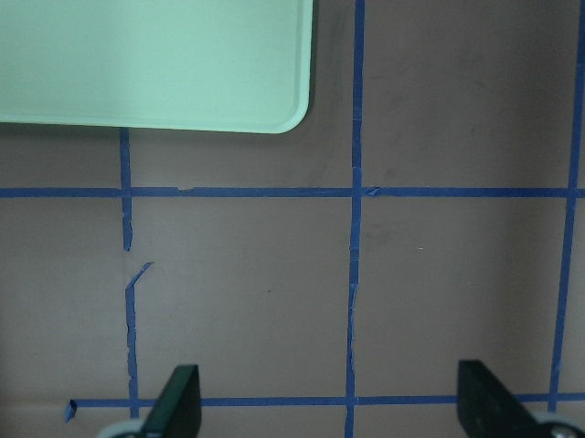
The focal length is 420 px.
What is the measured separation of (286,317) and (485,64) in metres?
0.345

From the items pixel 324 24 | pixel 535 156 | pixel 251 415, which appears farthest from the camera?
pixel 251 415

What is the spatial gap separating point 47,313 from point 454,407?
18.77 inches

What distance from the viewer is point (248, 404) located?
0.490 meters

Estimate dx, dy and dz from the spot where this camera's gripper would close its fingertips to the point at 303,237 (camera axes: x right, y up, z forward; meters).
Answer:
(-0.002, 0.039, 0.303)

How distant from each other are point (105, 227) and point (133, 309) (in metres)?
0.096

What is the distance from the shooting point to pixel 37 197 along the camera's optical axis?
44.7 cm

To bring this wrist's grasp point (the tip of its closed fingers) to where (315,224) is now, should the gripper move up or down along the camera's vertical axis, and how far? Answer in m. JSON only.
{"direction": "up", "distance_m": 0.054}

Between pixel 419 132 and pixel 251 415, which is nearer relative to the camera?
pixel 419 132

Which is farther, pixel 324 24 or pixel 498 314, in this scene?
pixel 498 314

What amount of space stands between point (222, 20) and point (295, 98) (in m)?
0.105

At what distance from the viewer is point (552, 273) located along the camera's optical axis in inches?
18.87

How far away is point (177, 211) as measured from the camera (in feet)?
1.490

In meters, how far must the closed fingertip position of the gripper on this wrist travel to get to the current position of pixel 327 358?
0.341

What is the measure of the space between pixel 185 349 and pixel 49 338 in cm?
15.0

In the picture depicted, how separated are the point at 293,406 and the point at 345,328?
0.112 metres

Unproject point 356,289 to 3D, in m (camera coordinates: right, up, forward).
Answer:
(0.070, -0.077, 0.474)

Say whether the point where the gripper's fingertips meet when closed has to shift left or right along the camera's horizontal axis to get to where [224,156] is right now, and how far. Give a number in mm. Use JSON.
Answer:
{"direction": "left", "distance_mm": 85}

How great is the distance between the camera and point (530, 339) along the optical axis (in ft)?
1.608

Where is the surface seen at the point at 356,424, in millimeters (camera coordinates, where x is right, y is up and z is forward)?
(74, -241, 498)

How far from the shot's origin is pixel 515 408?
0.113 m

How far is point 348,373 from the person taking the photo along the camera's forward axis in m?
0.489

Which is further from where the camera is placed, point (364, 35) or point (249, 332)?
point (249, 332)

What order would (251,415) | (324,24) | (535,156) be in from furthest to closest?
(251,415), (535,156), (324,24)

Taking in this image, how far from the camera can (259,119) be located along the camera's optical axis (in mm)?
441

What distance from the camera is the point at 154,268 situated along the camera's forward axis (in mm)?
463

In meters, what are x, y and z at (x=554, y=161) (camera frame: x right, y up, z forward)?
(0.284, 0.065, 0.460)
